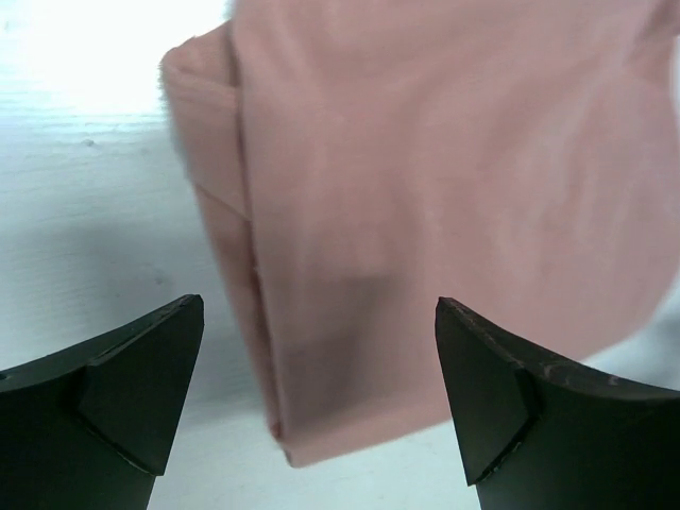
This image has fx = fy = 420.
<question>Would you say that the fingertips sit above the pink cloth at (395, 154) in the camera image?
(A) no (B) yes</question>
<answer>A</answer>
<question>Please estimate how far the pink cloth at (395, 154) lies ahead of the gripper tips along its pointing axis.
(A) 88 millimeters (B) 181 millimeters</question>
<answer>A</answer>
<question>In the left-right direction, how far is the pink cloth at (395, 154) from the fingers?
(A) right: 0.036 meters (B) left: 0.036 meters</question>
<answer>A</answer>
